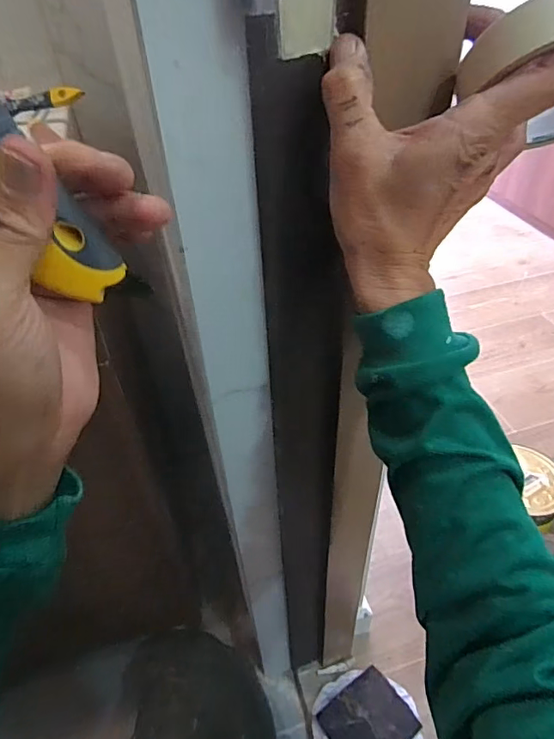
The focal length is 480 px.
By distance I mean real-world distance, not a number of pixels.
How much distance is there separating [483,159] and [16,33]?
706 millimetres

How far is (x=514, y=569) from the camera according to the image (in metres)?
0.273

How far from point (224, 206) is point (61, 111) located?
0.502 m

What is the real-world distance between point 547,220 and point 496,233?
213 millimetres

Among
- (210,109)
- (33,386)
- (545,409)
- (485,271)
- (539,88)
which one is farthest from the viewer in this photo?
(485,271)

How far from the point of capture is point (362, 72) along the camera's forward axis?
0.743 ft

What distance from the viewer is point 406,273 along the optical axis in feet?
0.861

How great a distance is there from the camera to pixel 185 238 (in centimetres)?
30.8

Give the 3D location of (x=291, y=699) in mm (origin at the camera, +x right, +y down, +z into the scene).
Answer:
(26, 595, 858)

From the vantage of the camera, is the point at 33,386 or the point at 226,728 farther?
the point at 226,728

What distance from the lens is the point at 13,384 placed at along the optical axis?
175 mm

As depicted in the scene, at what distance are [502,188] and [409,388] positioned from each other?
223.2cm

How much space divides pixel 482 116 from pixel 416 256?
0.069 meters

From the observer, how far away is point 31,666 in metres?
0.836

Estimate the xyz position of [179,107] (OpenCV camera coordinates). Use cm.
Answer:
(-5.2, -13.9, 26.0)

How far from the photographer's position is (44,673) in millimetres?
847

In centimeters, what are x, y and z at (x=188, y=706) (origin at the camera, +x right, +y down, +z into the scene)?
(-12.4, 47.3, 66.7)

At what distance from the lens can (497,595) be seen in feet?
0.894

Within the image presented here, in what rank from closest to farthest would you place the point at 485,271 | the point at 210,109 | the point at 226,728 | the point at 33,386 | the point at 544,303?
the point at 33,386 < the point at 210,109 < the point at 226,728 < the point at 544,303 < the point at 485,271

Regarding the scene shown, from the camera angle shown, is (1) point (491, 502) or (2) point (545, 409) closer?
(1) point (491, 502)

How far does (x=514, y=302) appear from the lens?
66.61 inches

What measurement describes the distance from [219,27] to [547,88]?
15.6 centimetres

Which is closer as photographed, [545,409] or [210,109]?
[210,109]
